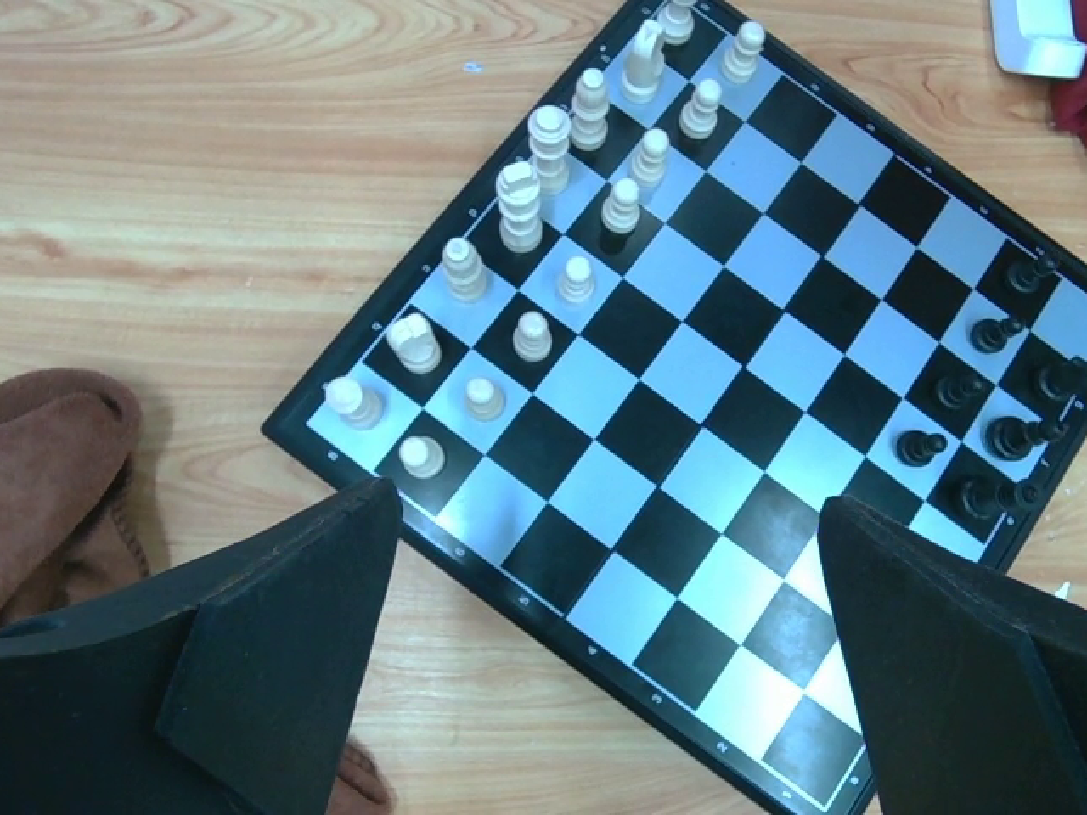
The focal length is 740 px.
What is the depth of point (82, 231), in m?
0.310
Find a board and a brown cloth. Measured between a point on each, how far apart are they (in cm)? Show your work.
Board: at (724, 398), depth: about 30.8 cm
Brown cloth: at (9, 544), depth: about 25.5 cm
Difference in the image plane: about 26.5 cm
Depth difference = 30.8 - 25.5 = 5.3 cm
Distance = sqrt(difference in the image plane^2 + depth difference^2) = sqrt(26.5^2 + 5.3^2) = 27.0 cm
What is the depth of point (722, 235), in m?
0.320
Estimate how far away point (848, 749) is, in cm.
29.0
